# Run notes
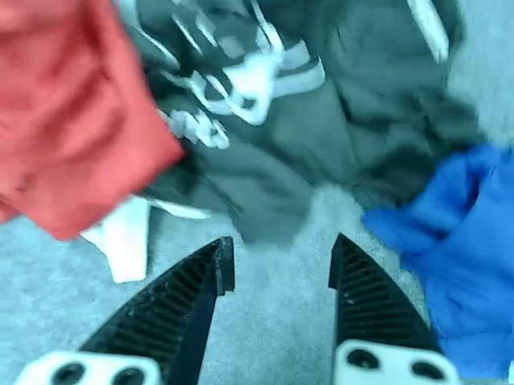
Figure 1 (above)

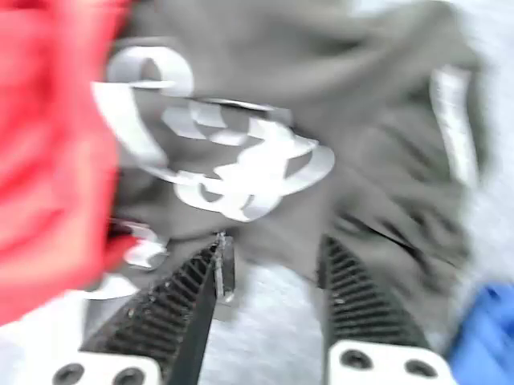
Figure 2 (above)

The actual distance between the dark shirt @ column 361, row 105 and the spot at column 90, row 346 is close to 20.3 centimetres.
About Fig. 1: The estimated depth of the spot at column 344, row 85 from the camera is 26.3 centimetres.
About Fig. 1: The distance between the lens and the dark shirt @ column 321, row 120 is 26.1 centimetres.
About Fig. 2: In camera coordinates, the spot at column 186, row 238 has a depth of 23.4 centimetres.
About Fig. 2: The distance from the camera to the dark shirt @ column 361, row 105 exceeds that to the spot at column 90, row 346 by 14.9 centimetres.
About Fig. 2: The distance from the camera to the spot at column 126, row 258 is 23.0 centimetres.
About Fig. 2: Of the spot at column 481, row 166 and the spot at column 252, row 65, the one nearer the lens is the spot at column 252, row 65.
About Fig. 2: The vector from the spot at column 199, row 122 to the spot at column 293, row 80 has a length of 6.0 centimetres.
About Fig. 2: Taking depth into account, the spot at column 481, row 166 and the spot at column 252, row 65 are 16.8 centimetres apart.
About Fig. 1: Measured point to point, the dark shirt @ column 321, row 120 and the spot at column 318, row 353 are 18.2 centimetres apart.
